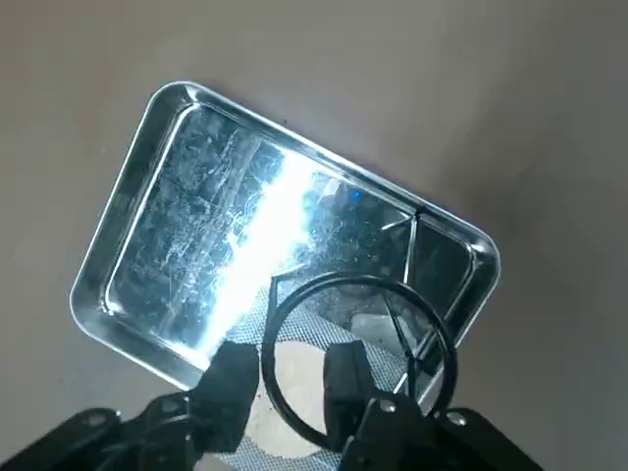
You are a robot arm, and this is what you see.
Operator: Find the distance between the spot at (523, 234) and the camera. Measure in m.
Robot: Around 0.258 m.
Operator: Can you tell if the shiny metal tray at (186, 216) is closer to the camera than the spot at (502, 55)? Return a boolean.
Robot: false
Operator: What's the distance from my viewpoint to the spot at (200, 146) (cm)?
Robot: About 27.6 cm.
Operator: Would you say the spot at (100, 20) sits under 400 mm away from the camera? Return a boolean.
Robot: true
